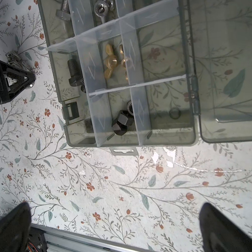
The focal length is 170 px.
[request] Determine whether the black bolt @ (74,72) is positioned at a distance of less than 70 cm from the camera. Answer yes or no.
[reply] yes
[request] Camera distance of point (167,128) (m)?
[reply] about 0.257 m
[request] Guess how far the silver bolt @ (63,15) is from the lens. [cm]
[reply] about 25.2 cm
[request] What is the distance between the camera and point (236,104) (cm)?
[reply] about 21.7 cm
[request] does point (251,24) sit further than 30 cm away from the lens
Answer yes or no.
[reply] no
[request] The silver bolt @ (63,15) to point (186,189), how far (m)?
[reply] about 0.317 m
